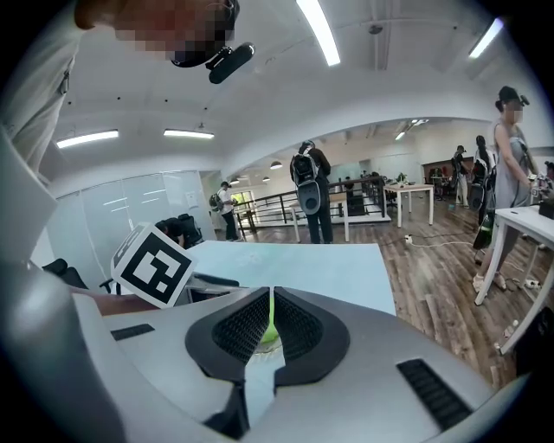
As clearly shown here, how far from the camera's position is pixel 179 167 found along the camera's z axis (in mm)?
2972

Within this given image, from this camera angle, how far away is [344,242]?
1981mm

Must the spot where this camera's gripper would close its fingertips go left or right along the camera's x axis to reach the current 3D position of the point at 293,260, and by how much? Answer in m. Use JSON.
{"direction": "right", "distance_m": 0.071}

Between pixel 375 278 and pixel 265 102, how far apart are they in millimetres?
4110

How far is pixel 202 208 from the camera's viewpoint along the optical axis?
3552 millimetres

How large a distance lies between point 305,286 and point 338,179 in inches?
274.42

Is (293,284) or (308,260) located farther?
(308,260)

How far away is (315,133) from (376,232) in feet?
7.846

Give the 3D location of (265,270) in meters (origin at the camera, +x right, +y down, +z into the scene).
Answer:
(-0.041, 0.180, 0.463)

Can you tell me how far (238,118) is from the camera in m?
3.106

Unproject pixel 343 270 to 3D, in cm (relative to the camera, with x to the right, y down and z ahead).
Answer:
(20.0, 14.7, 35.4)

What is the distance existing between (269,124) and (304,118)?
36.64 inches

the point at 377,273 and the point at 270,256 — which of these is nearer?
the point at 377,273

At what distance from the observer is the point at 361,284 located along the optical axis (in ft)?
0.916

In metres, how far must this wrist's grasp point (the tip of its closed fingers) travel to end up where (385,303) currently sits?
0.281

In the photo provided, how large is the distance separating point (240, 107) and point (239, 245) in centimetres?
376.8

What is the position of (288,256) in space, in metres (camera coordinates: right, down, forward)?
(0.050, 0.144, 0.525)

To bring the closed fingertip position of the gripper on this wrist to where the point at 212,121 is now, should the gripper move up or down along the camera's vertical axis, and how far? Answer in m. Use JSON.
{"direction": "up", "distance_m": 2.827}

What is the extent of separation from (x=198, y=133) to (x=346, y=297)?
3.414 meters

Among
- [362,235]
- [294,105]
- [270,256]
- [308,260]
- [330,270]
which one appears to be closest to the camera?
[330,270]

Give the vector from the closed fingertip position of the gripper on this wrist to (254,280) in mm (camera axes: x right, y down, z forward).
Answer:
(-64, 145, 304)

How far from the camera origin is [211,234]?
3734 millimetres

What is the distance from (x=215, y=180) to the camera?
421.1 cm

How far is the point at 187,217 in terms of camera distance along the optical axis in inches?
119.31

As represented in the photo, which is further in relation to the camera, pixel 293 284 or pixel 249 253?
pixel 249 253

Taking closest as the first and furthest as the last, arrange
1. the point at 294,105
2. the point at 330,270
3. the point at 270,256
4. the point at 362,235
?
the point at 330,270 → the point at 270,256 → the point at 362,235 → the point at 294,105

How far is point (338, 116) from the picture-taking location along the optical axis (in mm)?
2159
